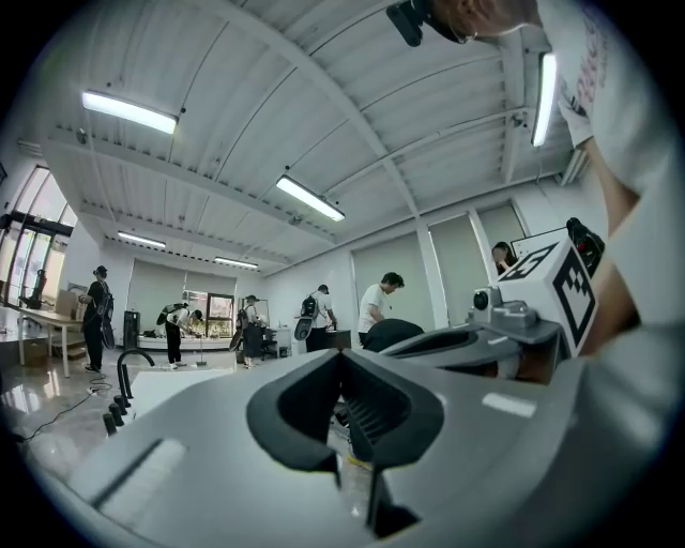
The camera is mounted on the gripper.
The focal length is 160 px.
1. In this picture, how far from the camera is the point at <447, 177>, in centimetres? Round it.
203 centimetres
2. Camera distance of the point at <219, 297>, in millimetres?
4313 millimetres
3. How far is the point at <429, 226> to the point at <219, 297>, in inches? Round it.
232 inches
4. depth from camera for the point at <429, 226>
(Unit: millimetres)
2834 millimetres
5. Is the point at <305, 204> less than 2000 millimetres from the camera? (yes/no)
no
